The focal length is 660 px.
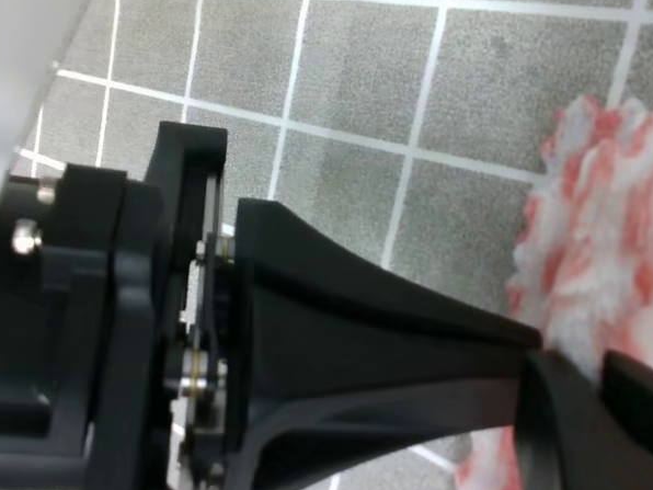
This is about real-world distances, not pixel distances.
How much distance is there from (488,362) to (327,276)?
3.5 cm

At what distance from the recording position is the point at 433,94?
18.1 centimetres

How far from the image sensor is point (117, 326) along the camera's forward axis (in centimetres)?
10.6

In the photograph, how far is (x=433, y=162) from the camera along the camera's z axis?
7.14 inches

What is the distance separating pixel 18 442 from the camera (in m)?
0.10

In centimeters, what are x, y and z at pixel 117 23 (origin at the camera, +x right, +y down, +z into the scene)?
(-8.2, -8.7, 26.5)

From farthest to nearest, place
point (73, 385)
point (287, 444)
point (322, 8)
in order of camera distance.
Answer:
point (322, 8), point (287, 444), point (73, 385)

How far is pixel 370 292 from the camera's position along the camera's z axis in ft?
0.43

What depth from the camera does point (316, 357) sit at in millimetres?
120

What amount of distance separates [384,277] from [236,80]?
0.12m

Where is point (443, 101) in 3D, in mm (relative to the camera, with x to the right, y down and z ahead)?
(31, -38, 180)

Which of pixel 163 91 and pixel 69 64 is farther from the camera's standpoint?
pixel 69 64

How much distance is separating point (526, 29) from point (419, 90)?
3.1 centimetres

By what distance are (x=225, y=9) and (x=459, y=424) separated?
0.527ft

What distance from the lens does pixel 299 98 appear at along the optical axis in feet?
0.69

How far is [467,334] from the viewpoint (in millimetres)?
132

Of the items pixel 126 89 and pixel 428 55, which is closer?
pixel 428 55

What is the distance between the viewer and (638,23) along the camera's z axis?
0.494 feet

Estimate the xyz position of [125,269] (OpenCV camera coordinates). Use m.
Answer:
(-0.031, 0.004, 0.104)

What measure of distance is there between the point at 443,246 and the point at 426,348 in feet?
0.18

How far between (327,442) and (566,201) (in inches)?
3.13

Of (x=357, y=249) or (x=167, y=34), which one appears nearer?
(x=357, y=249)

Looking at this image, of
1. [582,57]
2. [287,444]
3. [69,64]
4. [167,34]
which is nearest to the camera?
[287,444]
